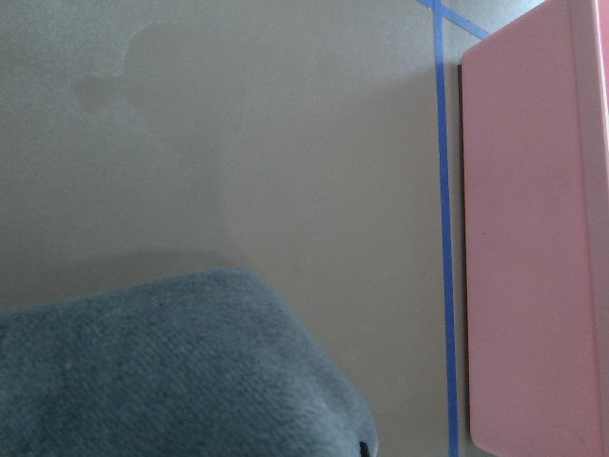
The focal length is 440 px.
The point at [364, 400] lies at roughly 257 mm from the camera.
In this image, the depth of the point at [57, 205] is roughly 177 mm.
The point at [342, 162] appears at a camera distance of 269 mm.
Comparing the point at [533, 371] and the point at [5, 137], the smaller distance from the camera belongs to the point at [5, 137].
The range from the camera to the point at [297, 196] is 246 mm.
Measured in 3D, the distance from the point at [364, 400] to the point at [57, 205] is 191 mm.
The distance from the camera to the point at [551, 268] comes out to 276 mm.
